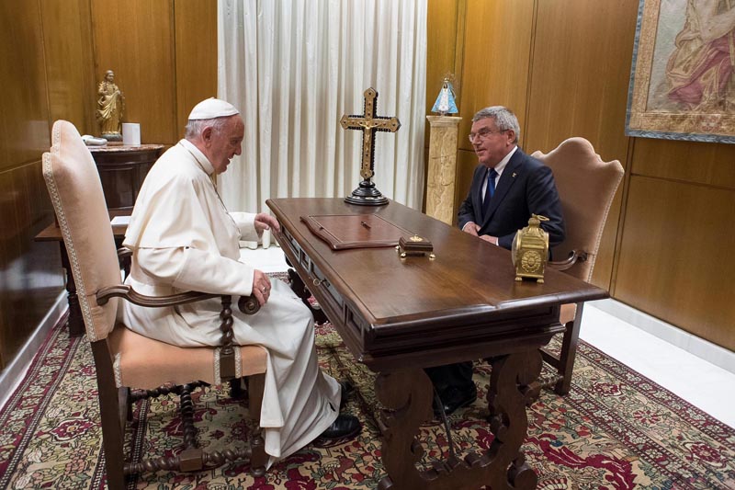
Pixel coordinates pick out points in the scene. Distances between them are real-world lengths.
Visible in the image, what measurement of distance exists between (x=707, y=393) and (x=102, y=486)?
2830 millimetres

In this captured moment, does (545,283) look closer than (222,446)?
Yes

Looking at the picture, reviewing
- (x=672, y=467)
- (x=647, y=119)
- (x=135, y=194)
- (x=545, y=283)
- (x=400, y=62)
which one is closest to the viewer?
(x=545, y=283)

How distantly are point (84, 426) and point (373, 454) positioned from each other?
1.24m

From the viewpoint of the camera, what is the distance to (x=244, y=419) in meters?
2.41

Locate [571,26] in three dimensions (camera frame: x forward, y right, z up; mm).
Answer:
(4316, 1623, 1744)

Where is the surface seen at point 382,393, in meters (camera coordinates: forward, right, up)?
(1.59, 0.04, -0.44)

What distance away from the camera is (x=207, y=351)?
6.13ft

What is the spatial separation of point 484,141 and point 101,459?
222 cm

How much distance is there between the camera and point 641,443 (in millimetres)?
2301

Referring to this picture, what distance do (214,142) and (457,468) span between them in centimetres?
146

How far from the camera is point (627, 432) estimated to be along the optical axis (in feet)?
7.80

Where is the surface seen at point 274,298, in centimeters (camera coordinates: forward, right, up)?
(207, -36, -20)

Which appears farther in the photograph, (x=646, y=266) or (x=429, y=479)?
(x=646, y=266)

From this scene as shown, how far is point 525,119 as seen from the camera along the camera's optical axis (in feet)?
16.1

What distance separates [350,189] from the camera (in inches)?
228

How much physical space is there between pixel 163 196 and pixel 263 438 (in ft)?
3.13

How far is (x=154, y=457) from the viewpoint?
2.10 metres

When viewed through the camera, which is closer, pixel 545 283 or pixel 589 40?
pixel 545 283

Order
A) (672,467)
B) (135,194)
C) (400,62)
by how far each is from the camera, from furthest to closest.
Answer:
(400,62) → (135,194) → (672,467)

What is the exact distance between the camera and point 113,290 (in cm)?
173

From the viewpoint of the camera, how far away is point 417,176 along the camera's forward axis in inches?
239

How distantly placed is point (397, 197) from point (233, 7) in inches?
98.8
